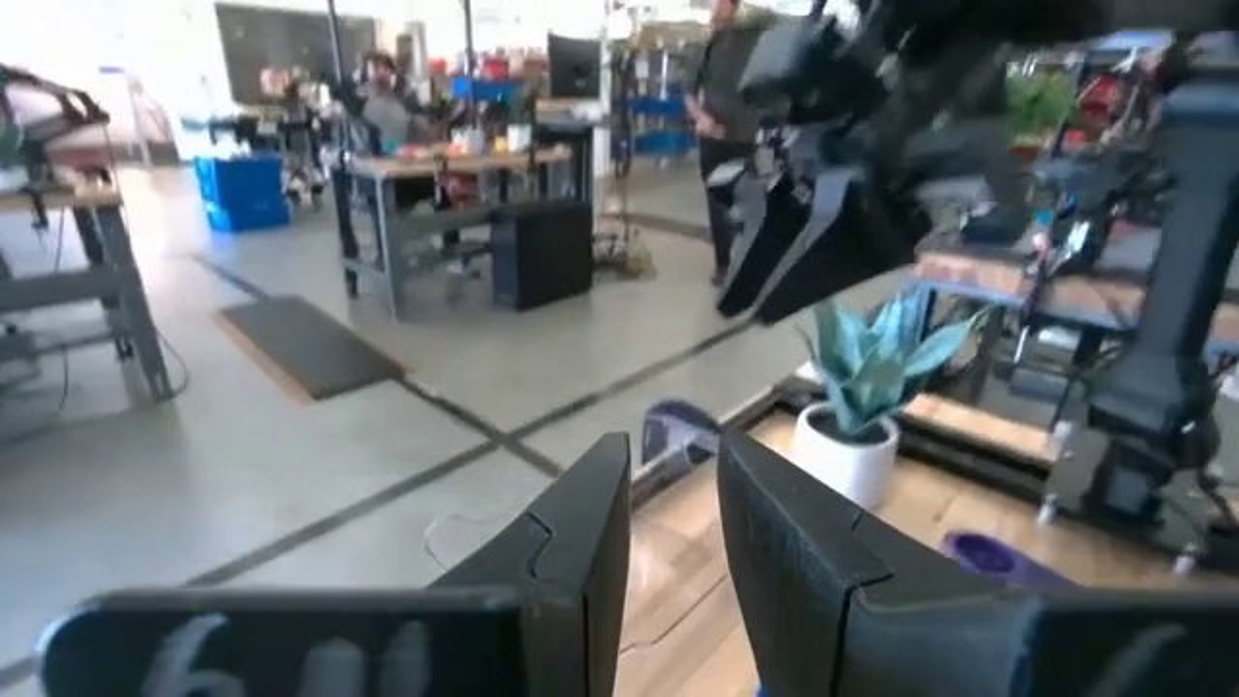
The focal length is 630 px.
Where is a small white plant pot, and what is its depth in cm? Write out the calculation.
Pixel: (854, 467)
Opposite edges: (793, 443), (892, 468)
Span in pixels = √((892 - 793)² + (468 - 443)²) = 102 px
Real span ≈ 9.9 cm
Depth = focal length × real span / span in pixels = 630 × 9.9 / 102 = 61.1 cm
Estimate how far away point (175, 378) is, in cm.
278.6
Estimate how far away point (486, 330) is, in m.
3.484
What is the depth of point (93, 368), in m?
2.855
